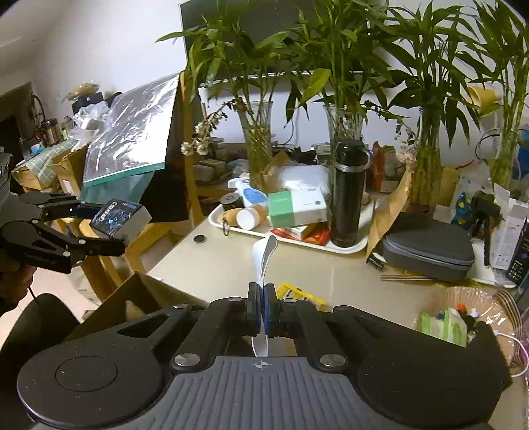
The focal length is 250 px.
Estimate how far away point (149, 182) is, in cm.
70.5
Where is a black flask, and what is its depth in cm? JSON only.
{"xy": [348, 195], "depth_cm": 47.1}
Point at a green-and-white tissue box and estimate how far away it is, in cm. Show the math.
Position in the image: (297, 208)
Edge pixels: (268, 211), (326, 204)
Size in the image = sqrt((326 - 268)**2 + (211 - 204)**2) = 58 px
Physical size ~ 13.0 cm
Distance from the camera = focal length * physical size / size in the image = 250 * 13.0 / 58 = 56.0 cm
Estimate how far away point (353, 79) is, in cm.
44.3
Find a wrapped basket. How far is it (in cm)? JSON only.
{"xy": [463, 317], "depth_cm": 31.6}
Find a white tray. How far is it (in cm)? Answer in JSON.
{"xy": [361, 241], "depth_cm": 53.9}
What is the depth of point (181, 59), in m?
1.084
